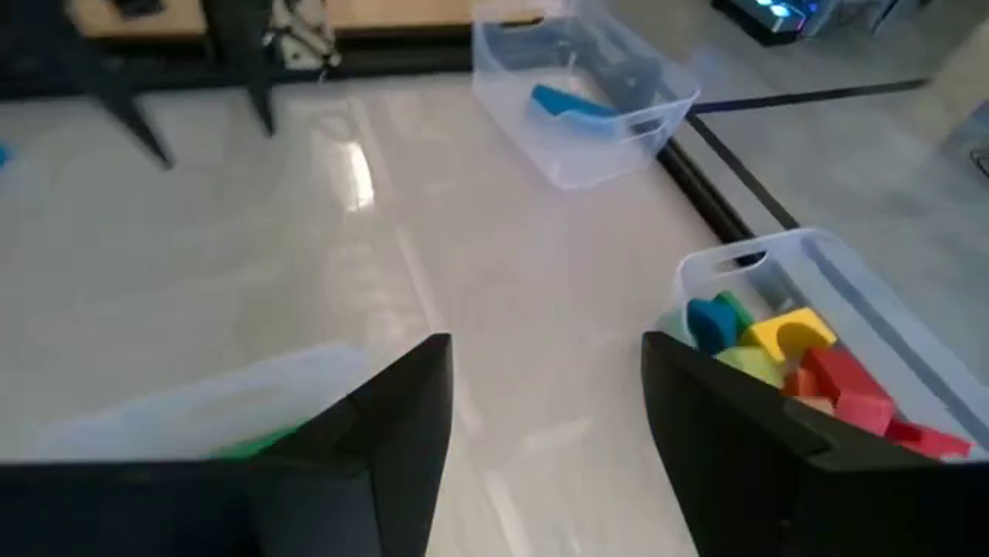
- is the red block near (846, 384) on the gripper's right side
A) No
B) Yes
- B)
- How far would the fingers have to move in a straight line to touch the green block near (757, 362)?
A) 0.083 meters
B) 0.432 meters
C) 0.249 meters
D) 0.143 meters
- C)
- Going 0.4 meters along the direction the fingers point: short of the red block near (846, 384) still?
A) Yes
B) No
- B)
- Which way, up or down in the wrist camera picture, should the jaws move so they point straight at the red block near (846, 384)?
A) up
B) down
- B)
